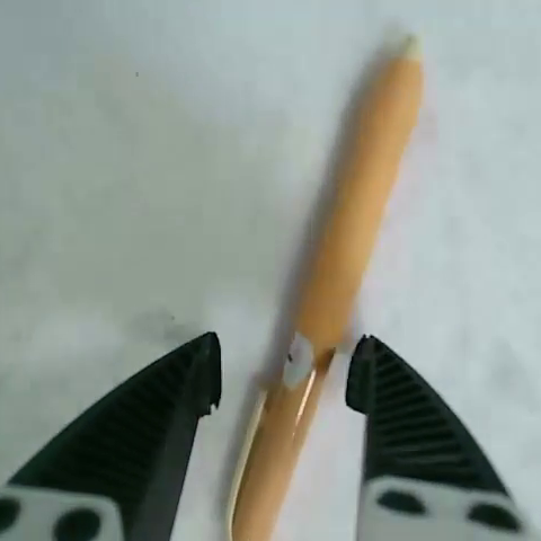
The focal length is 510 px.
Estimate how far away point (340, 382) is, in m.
0.167
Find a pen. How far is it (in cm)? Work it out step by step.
Position in the image: (282, 417)
Opposite edges: (306, 283), (353, 299)
Size in pixels = √((353 − 306)² + (299 − 283)²) = 50 px
True size ≈ 1.5 cm
Depth = focal length × true size ÷ size in pixels = 510 × 1.5 ÷ 50 = 15.3 cm
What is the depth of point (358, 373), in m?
0.127
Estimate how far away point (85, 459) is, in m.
0.091
